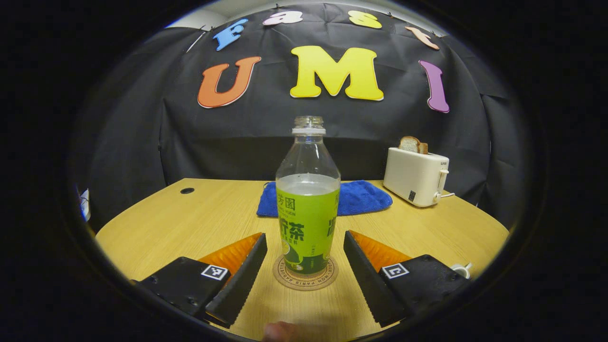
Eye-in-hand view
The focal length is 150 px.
- Someone says the bottle at (307, 172) is farther from the camera than the white toaster. Are they right?
- no
- If something is placed just right of the white toaster in the picture, is it on the side of the white toaster that faces the bottle at (307, 172)?
- no
- Pulling a string tight with the white toaster as the anchor and the bottle at (307, 172) as the far end, which way does it stretch in the image, right or left?
- left
- If they were matching objects, which would take up fewer pixels in this wrist-camera shot, the white toaster or the bottle at (307, 172)?
- the white toaster
